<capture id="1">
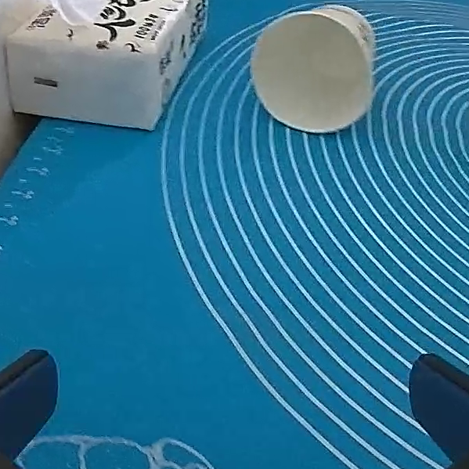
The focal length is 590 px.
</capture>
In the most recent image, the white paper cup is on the right.
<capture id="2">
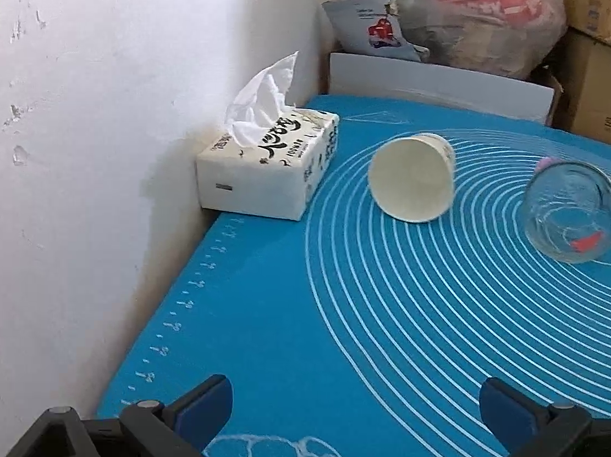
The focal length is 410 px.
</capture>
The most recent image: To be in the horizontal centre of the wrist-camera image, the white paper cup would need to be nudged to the left.
